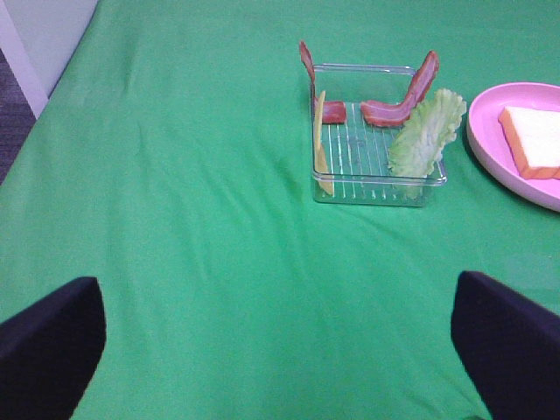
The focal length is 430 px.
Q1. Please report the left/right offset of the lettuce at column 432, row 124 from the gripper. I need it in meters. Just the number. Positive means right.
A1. 0.168

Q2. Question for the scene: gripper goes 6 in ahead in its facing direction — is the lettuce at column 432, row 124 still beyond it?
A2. Yes.

